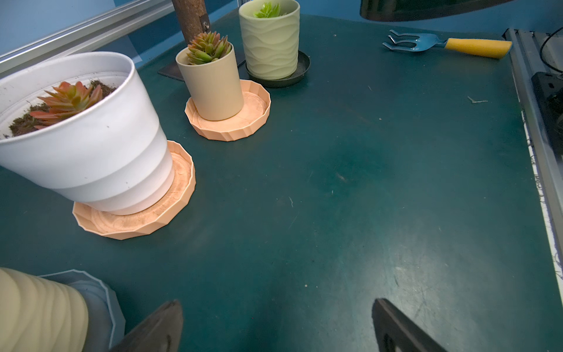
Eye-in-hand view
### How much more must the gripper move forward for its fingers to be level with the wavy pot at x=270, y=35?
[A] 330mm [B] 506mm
[A]

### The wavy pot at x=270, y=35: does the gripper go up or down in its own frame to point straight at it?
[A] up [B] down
[A]

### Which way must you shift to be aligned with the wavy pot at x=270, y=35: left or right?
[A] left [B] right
[A]

